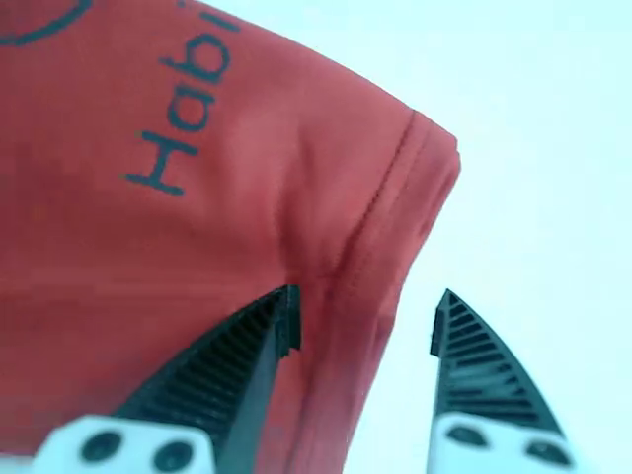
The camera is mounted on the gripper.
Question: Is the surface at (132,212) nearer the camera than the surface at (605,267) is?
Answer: yep

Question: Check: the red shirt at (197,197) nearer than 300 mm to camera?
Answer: yep

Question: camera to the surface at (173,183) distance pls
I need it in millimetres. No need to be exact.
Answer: ~137 mm

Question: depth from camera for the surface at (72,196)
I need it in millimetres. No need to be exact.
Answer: ~132 mm

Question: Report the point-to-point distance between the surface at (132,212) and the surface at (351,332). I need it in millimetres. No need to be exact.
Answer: ~77 mm

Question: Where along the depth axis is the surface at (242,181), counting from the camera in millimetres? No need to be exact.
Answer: ~140 mm

